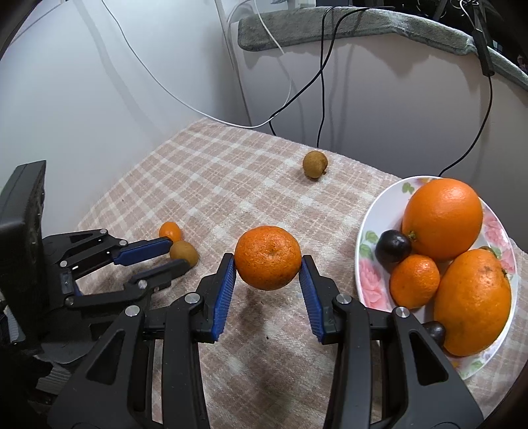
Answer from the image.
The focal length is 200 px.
So if the brown kiwi-like fruit at pixel (314, 163) were to go to where the flowered plate at pixel (383, 215) is, what's that move in the camera's left/right, up/down and forward/back? In centimeters, please. Positive means right and up and forward.
(4.3, -5.3, -6.3)

Would the brown kiwi-like fruit at pixel (314, 163) turn out narrow enough for fingers spreading to 1.6 centimeters? Return a boolean.
False

